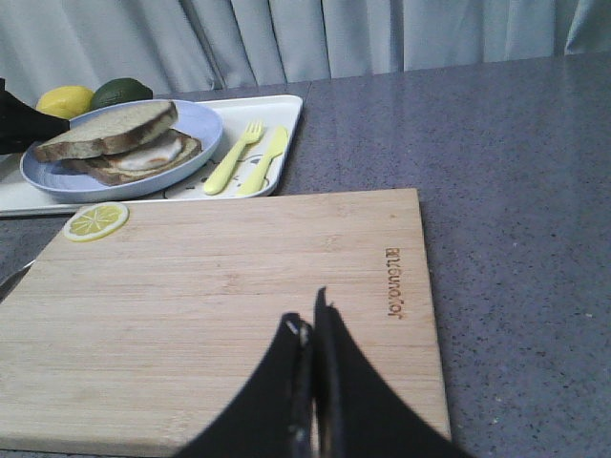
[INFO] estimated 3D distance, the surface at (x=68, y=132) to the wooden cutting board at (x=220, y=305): 342mm
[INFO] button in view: false
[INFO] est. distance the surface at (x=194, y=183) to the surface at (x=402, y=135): 245mm
